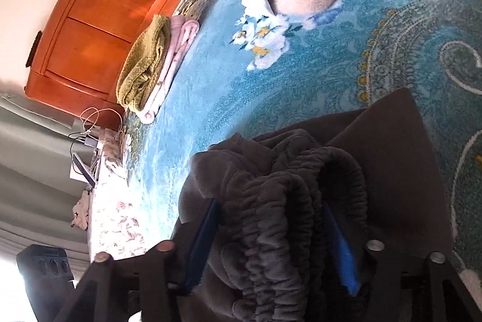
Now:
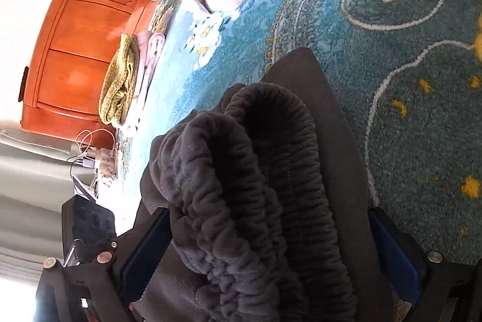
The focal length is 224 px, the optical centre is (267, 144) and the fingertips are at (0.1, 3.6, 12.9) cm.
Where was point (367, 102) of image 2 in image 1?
[458, 152]
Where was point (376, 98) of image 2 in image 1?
[465, 151]
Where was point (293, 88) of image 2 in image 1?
[398, 130]
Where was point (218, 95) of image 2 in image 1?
[290, 107]
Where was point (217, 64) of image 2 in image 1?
[284, 72]
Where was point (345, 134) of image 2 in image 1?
[436, 176]
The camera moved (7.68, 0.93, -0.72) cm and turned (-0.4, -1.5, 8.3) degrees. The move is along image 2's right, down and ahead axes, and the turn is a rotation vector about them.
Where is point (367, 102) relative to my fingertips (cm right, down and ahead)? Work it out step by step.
Same point in image 1: (458, 152)
Lens distortion: too large to triangulate
Estimated depth: about 11.4 cm
Right of the camera: about 5.6 cm
Down from the camera: about -2.3 cm
Offset = (right, down, depth) - fingertips = (5.6, -2.3, 11.4) - (0.1, 3.6, 12.9) = (5.5, -5.9, -1.5) cm
Would the fingertips close on that exact spot? no
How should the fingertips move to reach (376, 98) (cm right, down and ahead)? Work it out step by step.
Same point in image 1: (465, 151)
Lens distortion: too large to triangulate
Estimated depth: about 11.0 cm
Right of the camera: about 5.9 cm
Down from the camera: about -2.5 cm
Offset = (right, down, depth) - fingertips = (5.9, -2.5, 11.0) - (0.1, 3.6, 12.9) = (5.8, -6.1, -1.9) cm
Would the fingertips close on that exact spot? no
